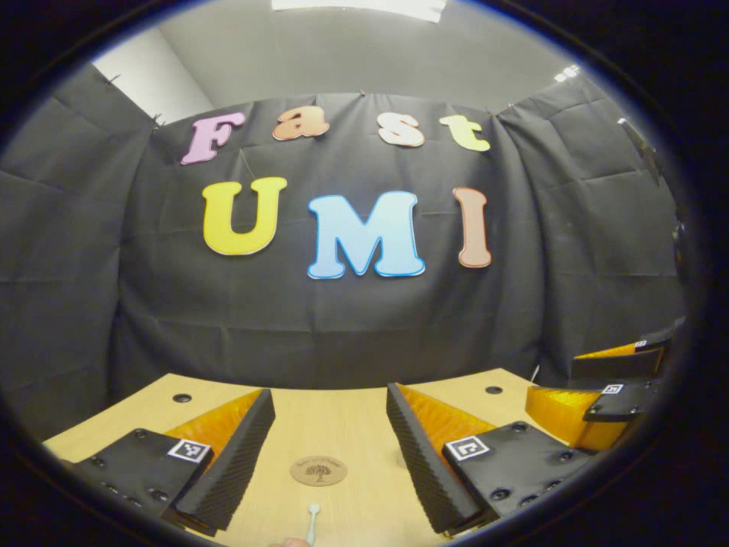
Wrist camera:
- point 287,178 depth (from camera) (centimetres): 83.5
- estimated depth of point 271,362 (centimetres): 77.3
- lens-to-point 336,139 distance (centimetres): 88.1
